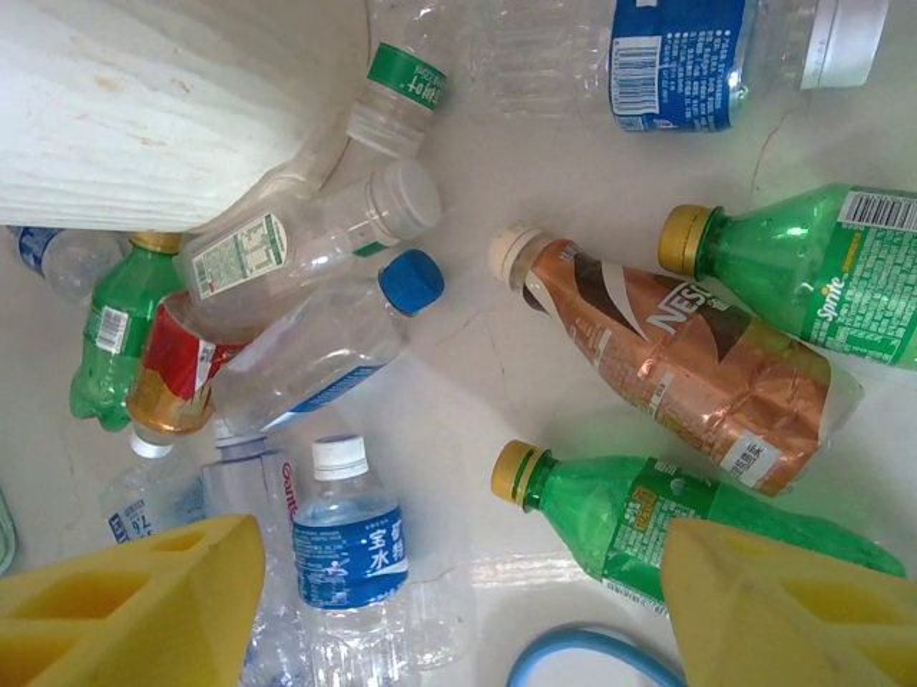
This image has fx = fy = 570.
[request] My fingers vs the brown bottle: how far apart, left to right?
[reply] 3.3 in to the right
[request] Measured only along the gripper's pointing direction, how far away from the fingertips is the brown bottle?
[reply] roughly 4.6 in
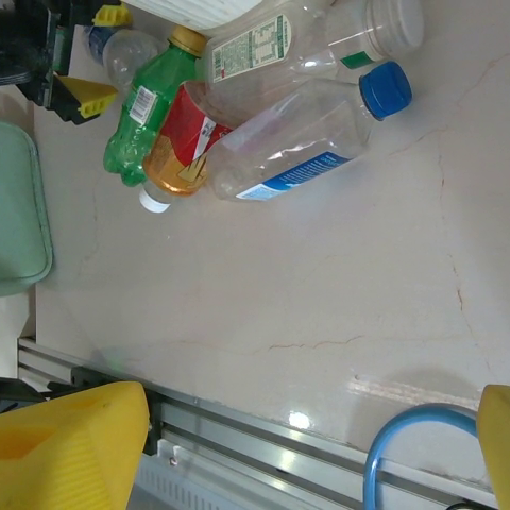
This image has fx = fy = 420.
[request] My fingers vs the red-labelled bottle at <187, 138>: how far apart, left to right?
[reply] 4.0 in to the left
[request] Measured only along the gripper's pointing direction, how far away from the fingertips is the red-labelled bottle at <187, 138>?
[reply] roughly 10.9 in
